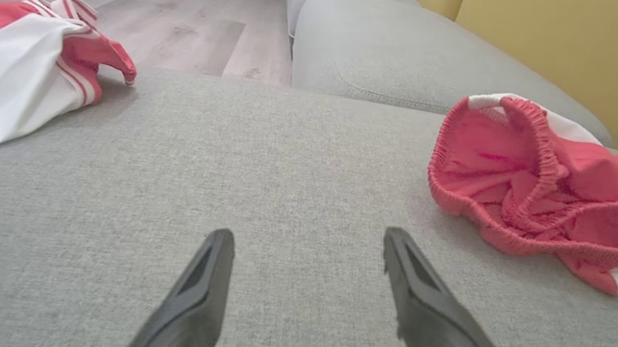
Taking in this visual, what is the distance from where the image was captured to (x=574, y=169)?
9.36 inches

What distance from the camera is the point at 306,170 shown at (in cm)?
27.1

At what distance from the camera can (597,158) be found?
0.24 meters

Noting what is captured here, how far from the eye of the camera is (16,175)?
216 mm

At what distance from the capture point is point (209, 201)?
0.23 m

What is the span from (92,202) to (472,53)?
0.85m

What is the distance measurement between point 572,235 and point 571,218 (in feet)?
0.04

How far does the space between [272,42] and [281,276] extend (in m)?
1.98

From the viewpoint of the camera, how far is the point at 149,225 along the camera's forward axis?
0.20m

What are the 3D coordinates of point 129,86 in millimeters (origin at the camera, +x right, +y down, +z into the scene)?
(-159, -77, 347)

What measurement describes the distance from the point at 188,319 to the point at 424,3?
2.07m

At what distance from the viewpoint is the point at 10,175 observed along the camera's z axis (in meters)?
0.22

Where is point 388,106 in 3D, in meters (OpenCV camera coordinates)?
(0.091, -0.075, 0.446)

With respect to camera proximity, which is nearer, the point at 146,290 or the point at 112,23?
the point at 146,290

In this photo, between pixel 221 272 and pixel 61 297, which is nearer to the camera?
pixel 221 272

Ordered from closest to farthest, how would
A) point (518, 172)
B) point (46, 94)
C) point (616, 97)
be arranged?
point (518, 172) < point (46, 94) < point (616, 97)

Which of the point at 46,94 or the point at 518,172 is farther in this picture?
the point at 46,94

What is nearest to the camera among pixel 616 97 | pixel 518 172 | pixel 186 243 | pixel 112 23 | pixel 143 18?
pixel 186 243

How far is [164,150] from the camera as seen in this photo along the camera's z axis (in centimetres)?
26.2

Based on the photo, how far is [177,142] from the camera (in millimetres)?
275

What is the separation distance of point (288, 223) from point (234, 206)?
0.03 meters

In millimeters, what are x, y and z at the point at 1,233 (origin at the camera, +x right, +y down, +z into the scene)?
(-150, 29, 181)

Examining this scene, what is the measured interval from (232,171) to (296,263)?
0.09 metres
